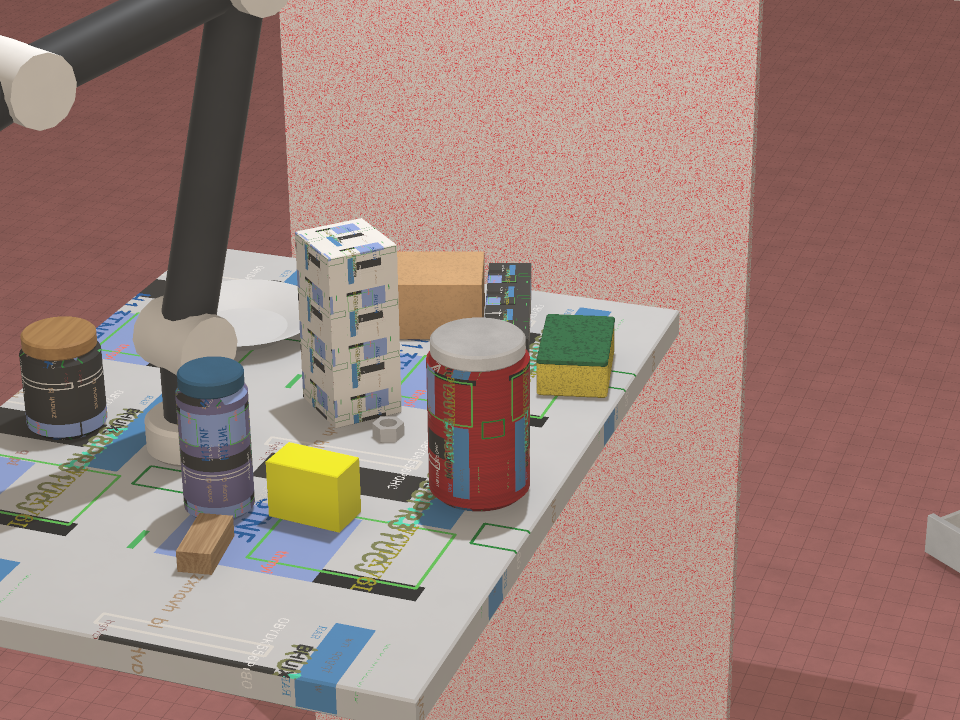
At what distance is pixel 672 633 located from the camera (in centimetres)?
278.2

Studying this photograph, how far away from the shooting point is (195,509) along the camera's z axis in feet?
6.21

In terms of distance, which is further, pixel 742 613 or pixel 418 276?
pixel 742 613

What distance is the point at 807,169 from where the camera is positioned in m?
5.15

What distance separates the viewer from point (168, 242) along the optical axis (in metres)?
4.79

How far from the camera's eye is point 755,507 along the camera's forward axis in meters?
3.71

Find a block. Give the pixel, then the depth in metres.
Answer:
(313,487), 1.873 metres

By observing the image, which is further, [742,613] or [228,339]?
[742,613]

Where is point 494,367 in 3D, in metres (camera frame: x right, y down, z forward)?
(0.012, 0.006, 1.852)

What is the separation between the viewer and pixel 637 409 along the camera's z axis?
266.4 centimetres

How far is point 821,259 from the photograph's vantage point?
466.5cm

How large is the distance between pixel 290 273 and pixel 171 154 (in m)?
2.97

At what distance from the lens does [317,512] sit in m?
1.88

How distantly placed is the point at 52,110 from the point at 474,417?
43.2 cm

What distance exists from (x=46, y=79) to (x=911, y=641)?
1.97 m

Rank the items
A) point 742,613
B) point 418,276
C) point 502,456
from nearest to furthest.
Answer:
1. point 502,456
2. point 418,276
3. point 742,613

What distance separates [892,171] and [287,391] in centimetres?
324.9

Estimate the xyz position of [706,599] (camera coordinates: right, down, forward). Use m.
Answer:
(0.283, 0.299, 2.743)
